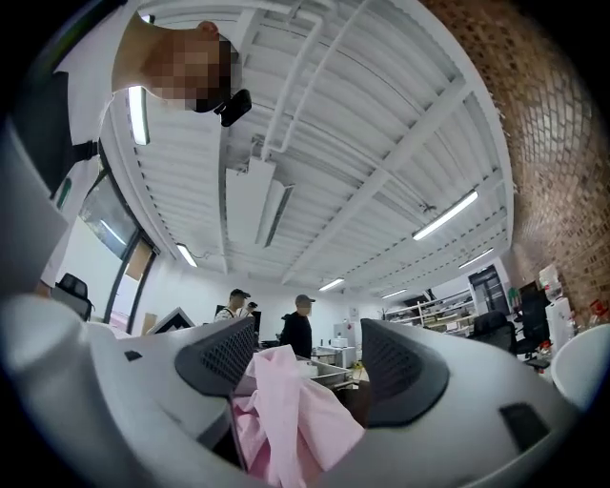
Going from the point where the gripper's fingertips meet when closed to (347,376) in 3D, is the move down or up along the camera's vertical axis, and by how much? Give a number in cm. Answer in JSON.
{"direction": "down", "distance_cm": 45.9}

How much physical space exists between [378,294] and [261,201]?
21.273 feet

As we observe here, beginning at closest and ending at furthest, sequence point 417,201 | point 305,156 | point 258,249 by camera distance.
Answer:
point 305,156 → point 417,201 → point 258,249

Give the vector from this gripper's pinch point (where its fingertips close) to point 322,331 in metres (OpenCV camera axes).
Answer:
(0.630, 3.037, 4.863)

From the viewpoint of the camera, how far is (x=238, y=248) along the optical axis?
340.1cm

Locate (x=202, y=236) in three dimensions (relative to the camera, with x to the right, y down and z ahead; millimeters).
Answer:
(-2452, -285, 2994)

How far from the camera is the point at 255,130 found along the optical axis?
1.26 m

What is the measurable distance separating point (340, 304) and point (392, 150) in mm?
5592

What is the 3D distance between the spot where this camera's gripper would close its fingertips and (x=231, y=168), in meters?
1.91

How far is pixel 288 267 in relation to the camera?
4275 millimetres

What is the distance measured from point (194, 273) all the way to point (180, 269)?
22.09 inches

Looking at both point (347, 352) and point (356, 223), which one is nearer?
point (356, 223)

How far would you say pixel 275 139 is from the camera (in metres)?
1.19

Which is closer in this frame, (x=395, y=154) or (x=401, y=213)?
(x=395, y=154)

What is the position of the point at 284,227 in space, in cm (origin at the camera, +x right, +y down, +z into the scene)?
(-40.8, -40.8, 270.1)

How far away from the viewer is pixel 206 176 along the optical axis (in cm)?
172.2

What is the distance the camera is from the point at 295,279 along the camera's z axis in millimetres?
5111

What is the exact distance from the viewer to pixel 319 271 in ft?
14.67

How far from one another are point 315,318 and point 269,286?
2.10 meters

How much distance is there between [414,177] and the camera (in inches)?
64.19

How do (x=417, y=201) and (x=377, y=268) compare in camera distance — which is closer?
(x=417, y=201)

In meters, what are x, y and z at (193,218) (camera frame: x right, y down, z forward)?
(-2.292, -0.612, 2.464)

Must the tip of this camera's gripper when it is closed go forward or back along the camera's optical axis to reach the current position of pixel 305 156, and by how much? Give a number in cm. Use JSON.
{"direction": "forward", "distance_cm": 143.1}

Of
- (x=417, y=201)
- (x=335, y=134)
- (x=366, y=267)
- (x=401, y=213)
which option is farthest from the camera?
(x=366, y=267)

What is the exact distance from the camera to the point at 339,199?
2097mm

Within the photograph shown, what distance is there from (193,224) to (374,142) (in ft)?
11.45

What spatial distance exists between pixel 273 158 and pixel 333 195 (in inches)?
38.63
